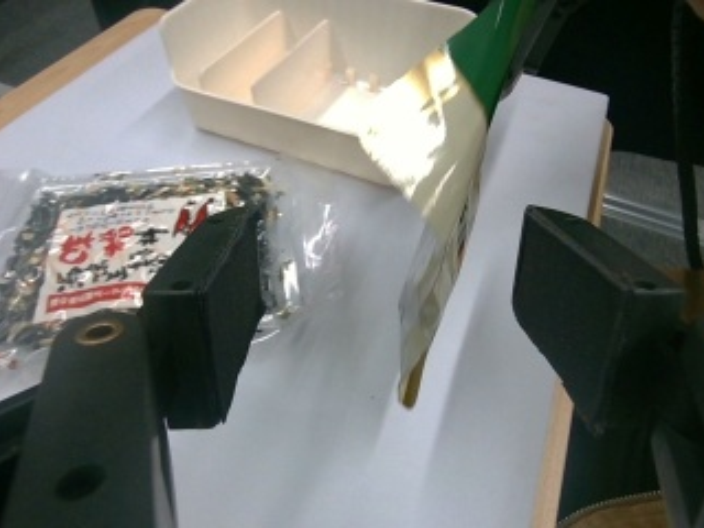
When you look at this picture and think about how far things are from the camera, which would you say is nearer, the point at (377, 42) or the point at (67, 196)?

The point at (67, 196).

When you look at this picture and think about how far things are from the camera, which would you say is nearer, the point at (331, 128) or the point at (27, 84)?

The point at (331, 128).

I want to know how far the point at (551, 201) is from the camera.

15.2 in.

How far into the scene is the point at (370, 278), counting from the camera?

13.3 in.

